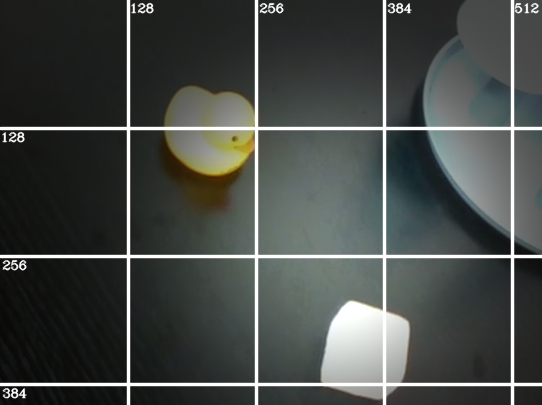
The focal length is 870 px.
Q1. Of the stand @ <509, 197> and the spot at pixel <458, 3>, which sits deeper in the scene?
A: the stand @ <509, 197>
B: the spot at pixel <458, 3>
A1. B

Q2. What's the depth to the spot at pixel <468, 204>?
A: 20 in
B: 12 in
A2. A

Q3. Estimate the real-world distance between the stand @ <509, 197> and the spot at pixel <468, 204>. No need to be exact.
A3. 1 in.

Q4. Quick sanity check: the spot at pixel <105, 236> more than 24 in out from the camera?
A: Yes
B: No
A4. B

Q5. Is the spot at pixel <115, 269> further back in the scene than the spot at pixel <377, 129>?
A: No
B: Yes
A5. A

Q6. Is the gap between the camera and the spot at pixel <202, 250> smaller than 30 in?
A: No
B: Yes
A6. B

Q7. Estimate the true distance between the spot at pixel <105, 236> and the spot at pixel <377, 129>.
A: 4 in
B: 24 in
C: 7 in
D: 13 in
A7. C

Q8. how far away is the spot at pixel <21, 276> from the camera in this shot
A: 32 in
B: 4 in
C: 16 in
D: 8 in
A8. C

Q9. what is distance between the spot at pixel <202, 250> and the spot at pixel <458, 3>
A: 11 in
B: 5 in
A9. A

